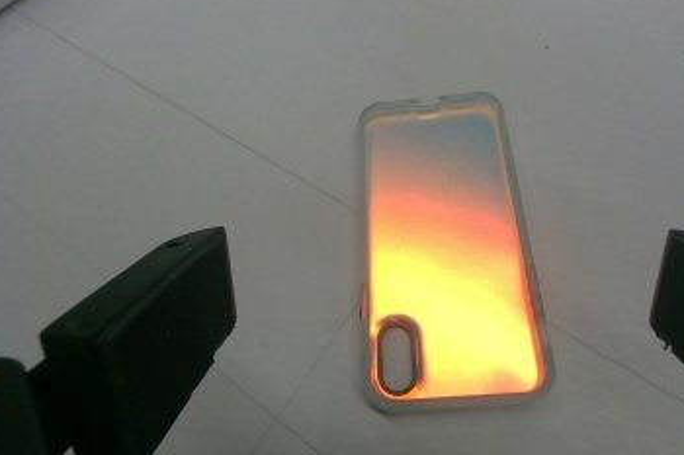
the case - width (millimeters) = 73
